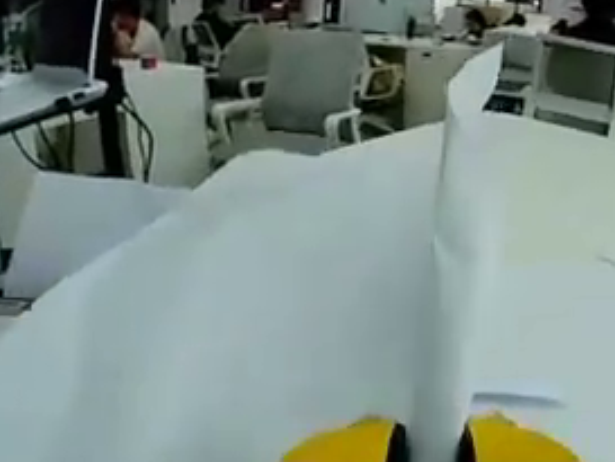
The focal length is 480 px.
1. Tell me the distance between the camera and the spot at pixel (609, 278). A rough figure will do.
The range from the camera to the spot at pixel (609, 278) is 37 cm.
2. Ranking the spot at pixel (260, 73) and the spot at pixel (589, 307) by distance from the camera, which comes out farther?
Ranking the spot at pixel (260, 73) and the spot at pixel (589, 307) by depth, the farther comes out as the spot at pixel (260, 73).
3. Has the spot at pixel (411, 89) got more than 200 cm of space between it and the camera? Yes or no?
yes
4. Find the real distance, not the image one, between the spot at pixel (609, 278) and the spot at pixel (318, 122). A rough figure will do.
The spot at pixel (609, 278) and the spot at pixel (318, 122) are 180 cm apart.
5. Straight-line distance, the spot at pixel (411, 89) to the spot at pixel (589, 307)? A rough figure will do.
The spot at pixel (411, 89) and the spot at pixel (589, 307) are 347 cm apart.
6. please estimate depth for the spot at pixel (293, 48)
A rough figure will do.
Measured from the camera, the spot at pixel (293, 48) is 209 cm away.
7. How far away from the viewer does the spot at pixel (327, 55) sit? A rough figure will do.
From the look of it, the spot at pixel (327, 55) is 202 cm from the camera.
